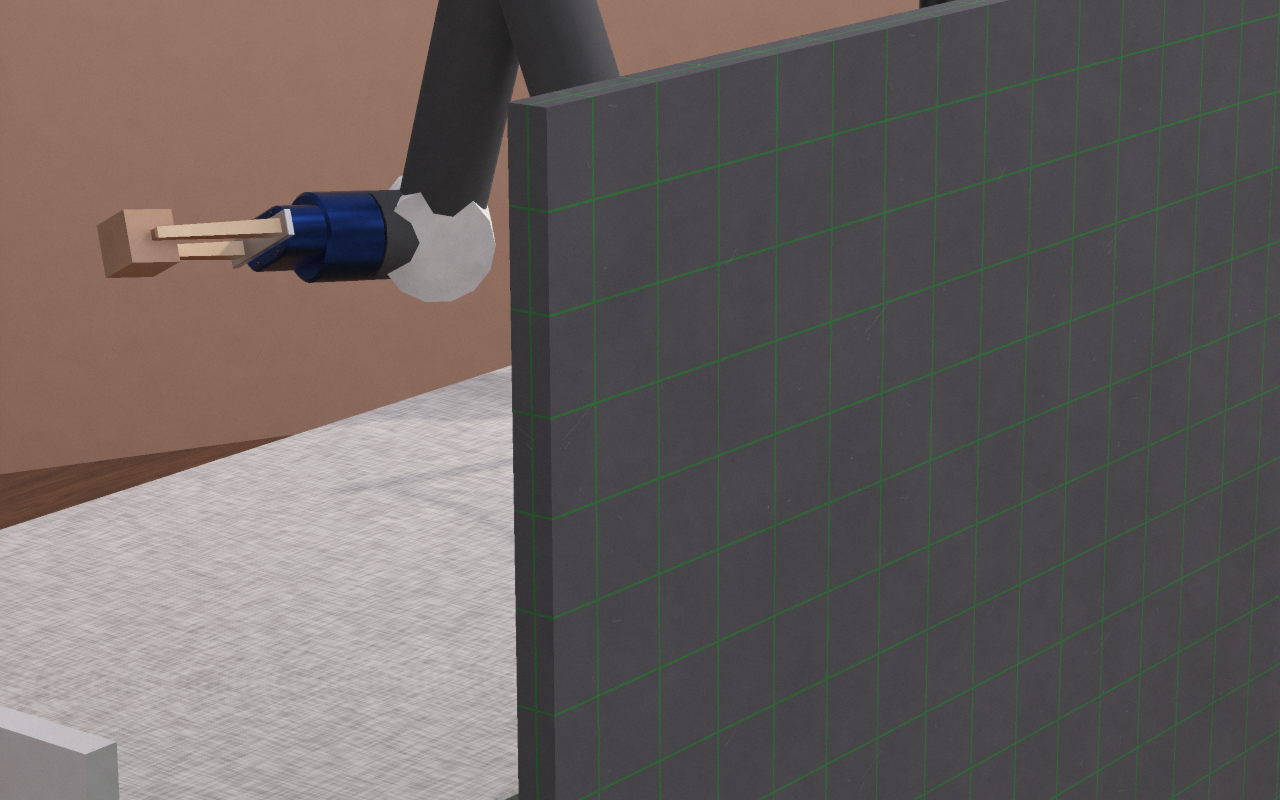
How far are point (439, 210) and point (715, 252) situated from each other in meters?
1.341

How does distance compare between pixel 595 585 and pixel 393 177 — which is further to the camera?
pixel 393 177

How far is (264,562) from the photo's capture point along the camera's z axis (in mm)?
2230

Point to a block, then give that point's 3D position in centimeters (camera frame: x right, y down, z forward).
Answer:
[136, 244], at (-39.3, -12.1, 259.3)

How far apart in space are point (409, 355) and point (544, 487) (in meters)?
4.258

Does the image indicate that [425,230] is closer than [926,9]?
No

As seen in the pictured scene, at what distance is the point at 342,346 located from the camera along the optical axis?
552.2cm

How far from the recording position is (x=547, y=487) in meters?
1.337

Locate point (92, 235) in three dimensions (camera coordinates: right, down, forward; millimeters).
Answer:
(-871, -262, 5282)

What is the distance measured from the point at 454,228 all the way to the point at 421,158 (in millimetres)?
67

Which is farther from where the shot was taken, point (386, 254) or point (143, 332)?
point (143, 332)

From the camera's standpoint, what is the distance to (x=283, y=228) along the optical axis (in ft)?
8.689

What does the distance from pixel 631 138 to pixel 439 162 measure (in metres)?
1.366

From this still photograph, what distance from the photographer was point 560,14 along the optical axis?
2.564 metres

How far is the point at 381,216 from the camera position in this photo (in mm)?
2711

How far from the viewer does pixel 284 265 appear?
2.696 meters

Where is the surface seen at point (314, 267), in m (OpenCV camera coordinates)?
(-0.265, -0.108, 2.700)

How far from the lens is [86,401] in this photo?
5344 millimetres
